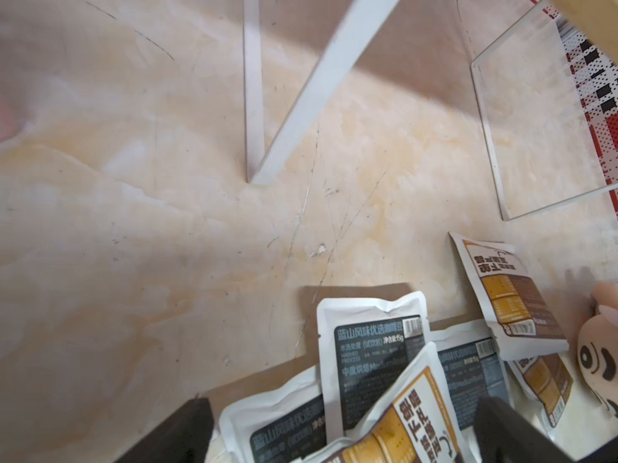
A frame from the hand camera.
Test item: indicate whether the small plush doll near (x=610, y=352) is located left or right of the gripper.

right

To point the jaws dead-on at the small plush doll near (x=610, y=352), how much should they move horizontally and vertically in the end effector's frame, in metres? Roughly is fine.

right by 0.28 m / down by 0.13 m

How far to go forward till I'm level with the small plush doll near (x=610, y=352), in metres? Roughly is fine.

0.16 m

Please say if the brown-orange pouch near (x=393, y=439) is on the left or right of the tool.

right

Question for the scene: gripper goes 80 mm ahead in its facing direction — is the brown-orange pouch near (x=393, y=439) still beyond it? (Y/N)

N

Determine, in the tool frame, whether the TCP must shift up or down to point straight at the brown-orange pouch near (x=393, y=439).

down

